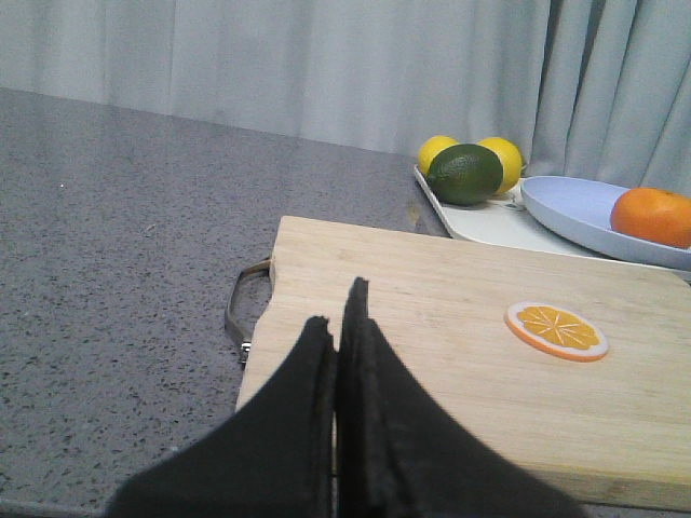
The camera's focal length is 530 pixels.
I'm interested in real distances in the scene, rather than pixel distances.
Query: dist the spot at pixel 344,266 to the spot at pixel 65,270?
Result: ~0.168 meters
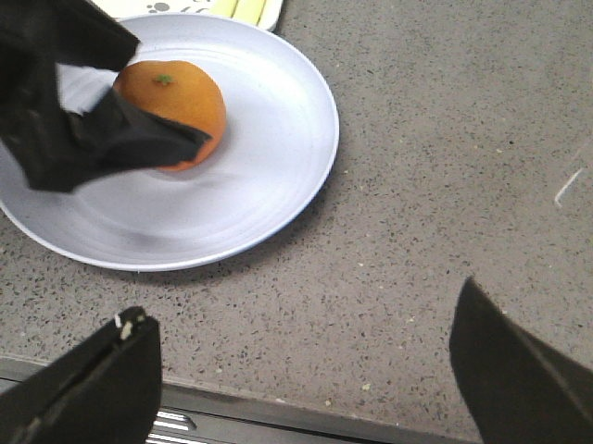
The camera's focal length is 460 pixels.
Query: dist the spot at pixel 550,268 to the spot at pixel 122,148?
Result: ~0.266 meters
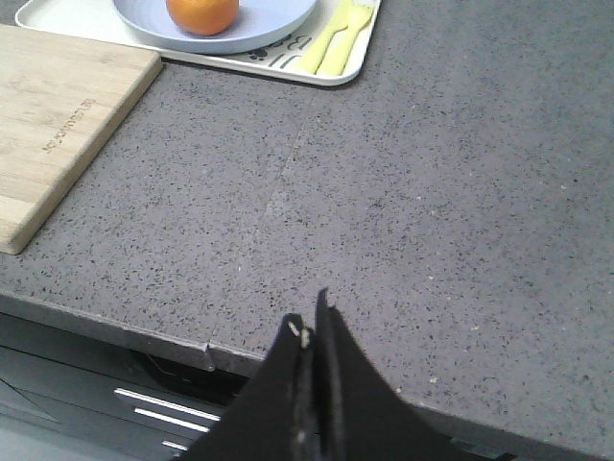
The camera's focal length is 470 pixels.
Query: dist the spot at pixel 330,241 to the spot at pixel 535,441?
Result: ~0.177 meters
